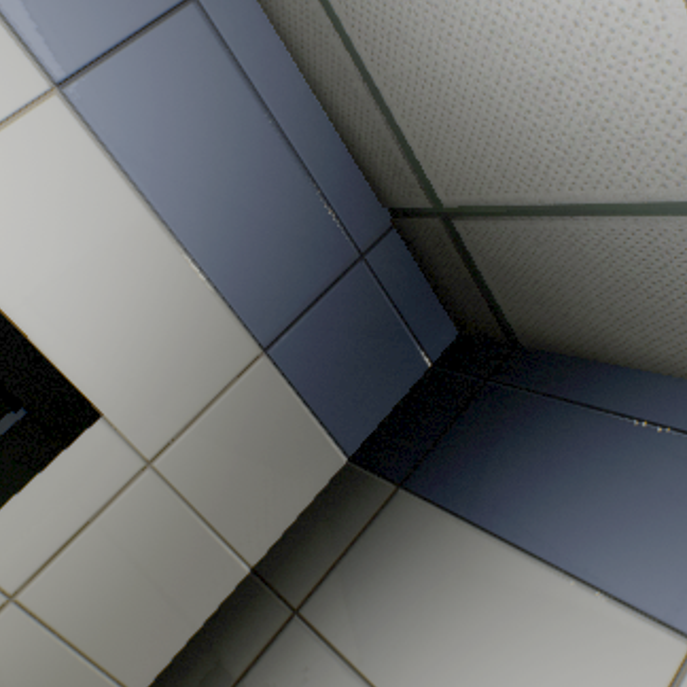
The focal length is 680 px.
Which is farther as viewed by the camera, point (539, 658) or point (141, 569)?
point (141, 569)

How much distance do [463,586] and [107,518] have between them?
105 cm

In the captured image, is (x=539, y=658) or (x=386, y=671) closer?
(x=539, y=658)

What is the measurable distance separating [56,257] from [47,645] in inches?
44.0

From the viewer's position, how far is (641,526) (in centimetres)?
171

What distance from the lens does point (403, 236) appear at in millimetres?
2487

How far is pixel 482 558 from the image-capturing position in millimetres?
1899

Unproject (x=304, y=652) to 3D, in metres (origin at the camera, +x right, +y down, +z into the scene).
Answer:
(-0.11, 0.86, 1.99)

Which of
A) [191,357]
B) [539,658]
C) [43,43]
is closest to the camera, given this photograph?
[539,658]

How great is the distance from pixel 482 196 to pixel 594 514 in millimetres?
936

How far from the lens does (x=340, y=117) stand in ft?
7.26

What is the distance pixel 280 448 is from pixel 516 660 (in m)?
1.02

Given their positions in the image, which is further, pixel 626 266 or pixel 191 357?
pixel 191 357

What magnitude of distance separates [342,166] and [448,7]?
822mm

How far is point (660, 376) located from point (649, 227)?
0.57m

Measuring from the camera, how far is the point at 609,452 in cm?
193

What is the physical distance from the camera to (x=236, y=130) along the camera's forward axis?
6.86 feet

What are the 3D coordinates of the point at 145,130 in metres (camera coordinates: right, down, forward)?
(-0.58, -0.63, 1.94)

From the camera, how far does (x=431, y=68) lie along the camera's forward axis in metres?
1.75

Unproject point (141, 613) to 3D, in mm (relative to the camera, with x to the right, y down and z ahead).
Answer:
(-626, 828, 2175)

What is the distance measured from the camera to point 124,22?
1856 millimetres

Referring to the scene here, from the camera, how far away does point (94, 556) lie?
81.2 inches

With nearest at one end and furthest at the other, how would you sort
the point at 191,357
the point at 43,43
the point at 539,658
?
the point at 539,658
the point at 43,43
the point at 191,357
